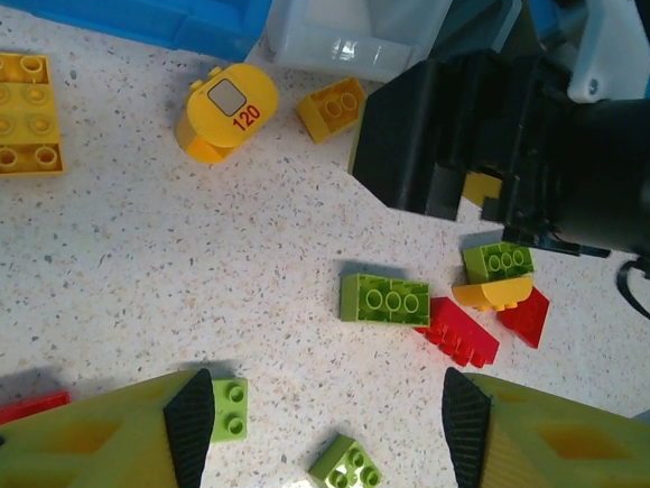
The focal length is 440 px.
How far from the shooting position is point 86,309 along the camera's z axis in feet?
0.746

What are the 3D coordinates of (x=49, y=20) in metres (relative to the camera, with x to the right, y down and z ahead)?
(-0.156, -0.126, 0.241)

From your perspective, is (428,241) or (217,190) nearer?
(217,190)

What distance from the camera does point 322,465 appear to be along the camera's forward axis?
271mm

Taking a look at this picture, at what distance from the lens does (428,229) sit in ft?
1.180

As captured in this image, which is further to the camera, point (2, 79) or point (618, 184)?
point (2, 79)

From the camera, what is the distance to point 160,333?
0.799 ft

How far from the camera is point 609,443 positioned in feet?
0.211

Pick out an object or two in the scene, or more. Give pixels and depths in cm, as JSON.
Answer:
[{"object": "lime four-stud brick", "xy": [384, 298], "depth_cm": 29.8}, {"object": "small lime brick", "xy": [230, 407], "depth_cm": 23.7}, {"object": "red stepped brick", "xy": [461, 332], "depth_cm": 31.6}, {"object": "flat eight-stud yellow brick", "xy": [16, 113], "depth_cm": 20.9}, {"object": "speckled table", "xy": [188, 246], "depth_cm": 26.0}]

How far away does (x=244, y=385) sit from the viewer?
243mm

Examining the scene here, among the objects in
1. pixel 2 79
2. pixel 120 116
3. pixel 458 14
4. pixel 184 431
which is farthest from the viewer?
pixel 458 14

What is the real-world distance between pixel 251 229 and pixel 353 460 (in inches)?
6.11

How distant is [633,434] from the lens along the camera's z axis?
6.4 centimetres

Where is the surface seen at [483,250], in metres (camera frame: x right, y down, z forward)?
(0.132, 0.006, 0.362)

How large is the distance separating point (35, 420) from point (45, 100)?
0.200 meters

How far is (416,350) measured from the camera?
1.089 ft

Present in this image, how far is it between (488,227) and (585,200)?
0.251 m

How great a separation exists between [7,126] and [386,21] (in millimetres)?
277
